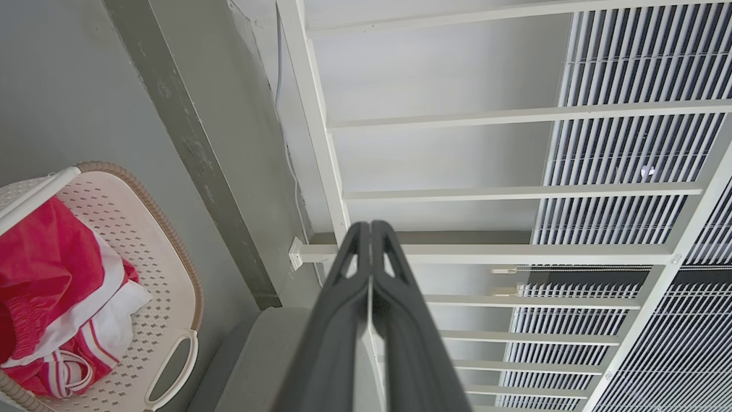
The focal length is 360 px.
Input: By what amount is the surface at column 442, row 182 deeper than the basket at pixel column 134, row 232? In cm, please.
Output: 65.0
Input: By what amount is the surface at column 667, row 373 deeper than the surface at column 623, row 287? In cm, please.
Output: 24.3
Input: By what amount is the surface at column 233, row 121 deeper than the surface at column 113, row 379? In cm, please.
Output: 29.2
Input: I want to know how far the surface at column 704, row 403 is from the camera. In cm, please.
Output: 136.5
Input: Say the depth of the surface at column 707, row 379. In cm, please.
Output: 127.5
